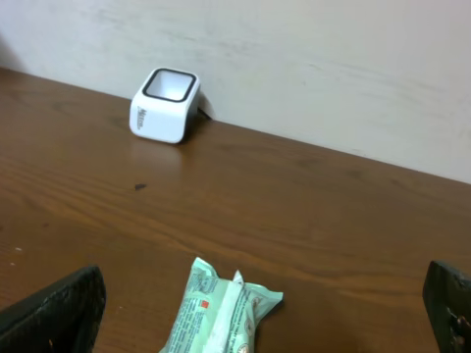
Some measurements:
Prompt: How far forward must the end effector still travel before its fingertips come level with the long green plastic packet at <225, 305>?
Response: roughly 10.4 centimeters

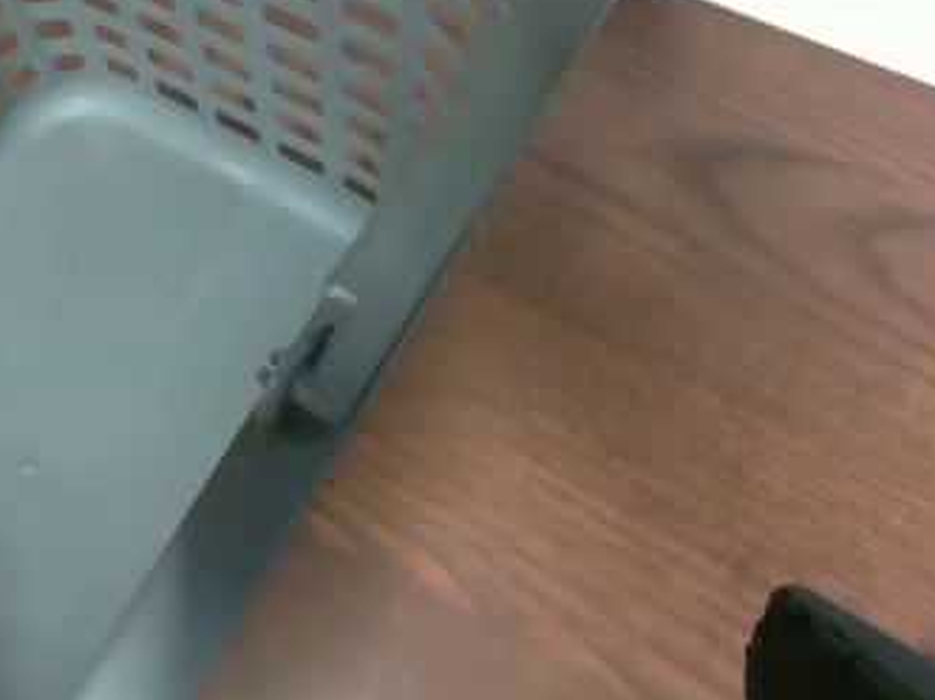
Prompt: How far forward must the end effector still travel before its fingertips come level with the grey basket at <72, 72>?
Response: roughly 38.9 centimeters

